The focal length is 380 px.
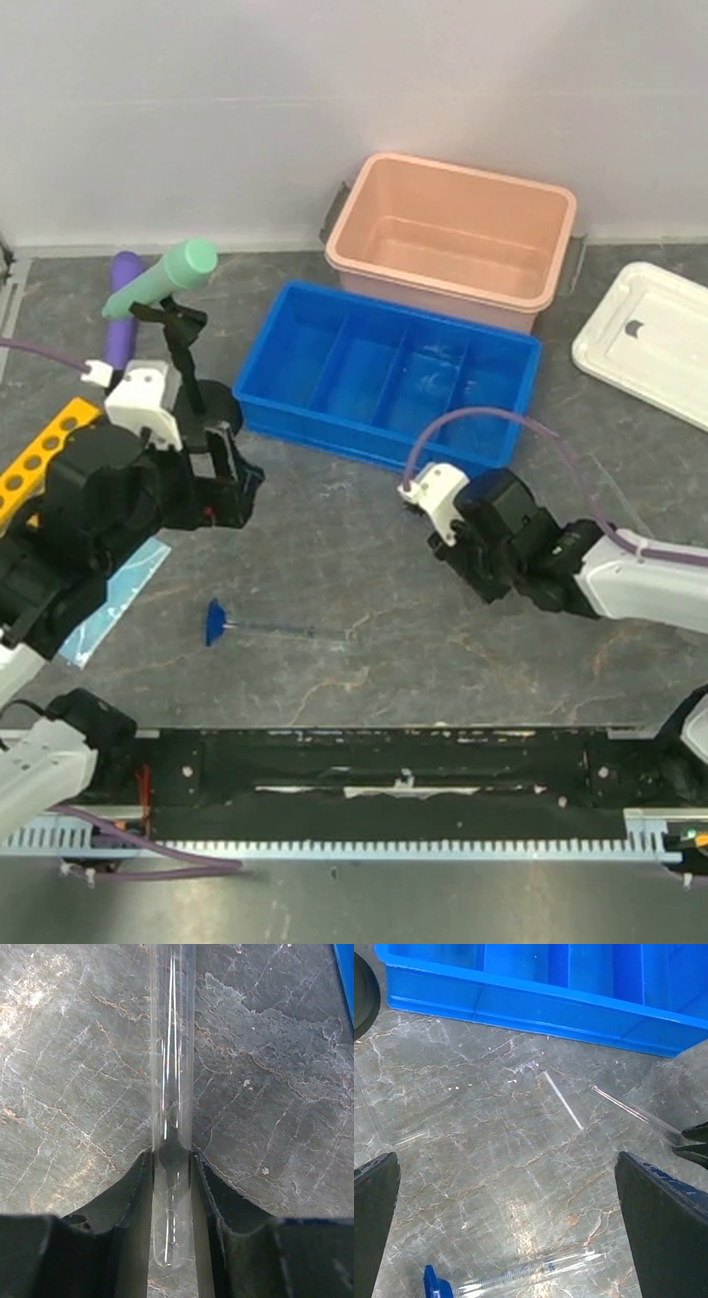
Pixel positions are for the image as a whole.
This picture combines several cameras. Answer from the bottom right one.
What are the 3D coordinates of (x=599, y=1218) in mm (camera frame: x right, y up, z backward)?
(69, -100, -388)

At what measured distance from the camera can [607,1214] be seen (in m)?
0.392

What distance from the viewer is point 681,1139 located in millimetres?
439

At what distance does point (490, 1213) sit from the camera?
35.5 cm

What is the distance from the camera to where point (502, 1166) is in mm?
367

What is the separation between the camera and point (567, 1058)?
0.414 m

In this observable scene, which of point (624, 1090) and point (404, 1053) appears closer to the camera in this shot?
point (404, 1053)

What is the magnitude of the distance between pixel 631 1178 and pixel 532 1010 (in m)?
0.266

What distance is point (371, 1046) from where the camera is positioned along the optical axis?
350 millimetres

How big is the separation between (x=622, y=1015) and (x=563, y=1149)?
144 mm

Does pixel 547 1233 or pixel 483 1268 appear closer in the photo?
pixel 483 1268

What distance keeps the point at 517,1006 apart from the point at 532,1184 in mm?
174

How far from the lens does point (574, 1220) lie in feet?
1.245

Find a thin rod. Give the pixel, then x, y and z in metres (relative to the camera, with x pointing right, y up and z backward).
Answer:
(562, 1099), at (0.033, 0.023, -0.402)

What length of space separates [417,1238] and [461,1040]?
0.195 metres

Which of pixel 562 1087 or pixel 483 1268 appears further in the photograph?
pixel 562 1087

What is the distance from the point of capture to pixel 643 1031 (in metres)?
0.399

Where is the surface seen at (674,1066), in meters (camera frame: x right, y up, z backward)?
(0.172, 0.065, -0.458)
